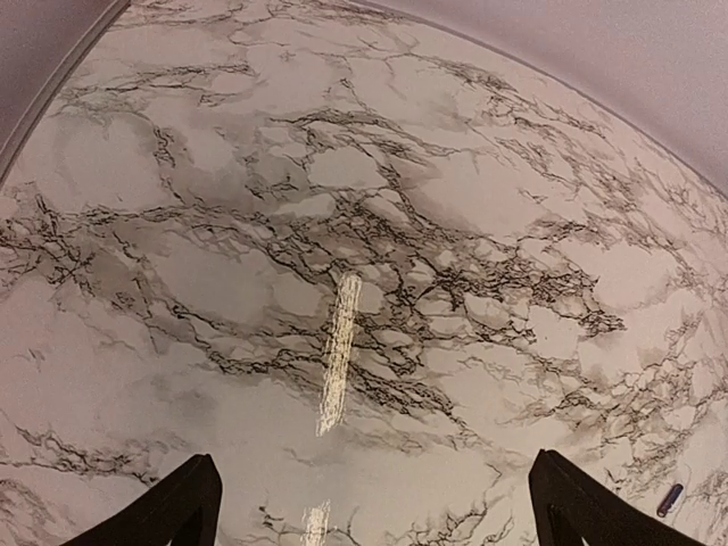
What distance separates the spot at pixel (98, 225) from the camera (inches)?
Its depth is about 8.3 inches.
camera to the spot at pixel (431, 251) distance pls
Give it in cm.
Approximately 27.2 centimeters.
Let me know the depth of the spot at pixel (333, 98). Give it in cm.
Around 29.6 centimeters.
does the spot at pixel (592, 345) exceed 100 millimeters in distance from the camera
yes
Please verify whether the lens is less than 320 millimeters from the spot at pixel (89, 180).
yes
